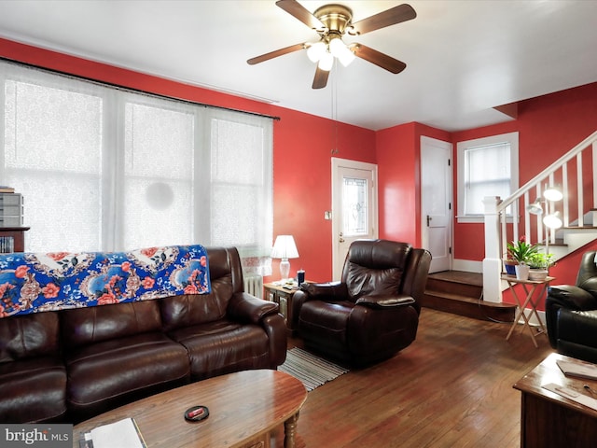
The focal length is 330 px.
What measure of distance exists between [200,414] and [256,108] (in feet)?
11.0

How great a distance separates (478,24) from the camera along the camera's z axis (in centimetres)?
238

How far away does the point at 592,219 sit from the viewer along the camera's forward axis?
3.76 metres

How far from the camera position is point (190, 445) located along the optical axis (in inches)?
48.4

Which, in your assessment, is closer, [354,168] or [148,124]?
[148,124]

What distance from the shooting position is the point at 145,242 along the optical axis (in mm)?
3102

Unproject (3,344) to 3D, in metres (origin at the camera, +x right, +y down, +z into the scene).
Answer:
(-1.76, 0.72, 1.97)

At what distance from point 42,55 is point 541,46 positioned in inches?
161

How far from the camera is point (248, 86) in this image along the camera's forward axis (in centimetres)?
353

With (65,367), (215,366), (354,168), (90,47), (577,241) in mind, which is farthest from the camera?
(354,168)

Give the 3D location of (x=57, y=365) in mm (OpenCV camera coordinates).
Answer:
(-1369, 802, 1872)

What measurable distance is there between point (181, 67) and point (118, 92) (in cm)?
61

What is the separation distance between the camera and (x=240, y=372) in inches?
73.7

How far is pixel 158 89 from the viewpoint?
3264 mm

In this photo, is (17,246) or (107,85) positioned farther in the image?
(107,85)

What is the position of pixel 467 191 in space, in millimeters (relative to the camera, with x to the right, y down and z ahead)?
(2786, -530, 5426)

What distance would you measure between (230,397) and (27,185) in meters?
2.33

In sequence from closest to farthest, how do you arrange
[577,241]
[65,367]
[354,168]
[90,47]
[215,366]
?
[65,367], [215,366], [90,47], [577,241], [354,168]

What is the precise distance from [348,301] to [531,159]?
353 cm

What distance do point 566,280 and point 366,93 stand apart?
309 cm

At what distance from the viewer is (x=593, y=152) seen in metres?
3.56

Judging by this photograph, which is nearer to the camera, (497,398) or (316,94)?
(497,398)

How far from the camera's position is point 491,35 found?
2.52 meters
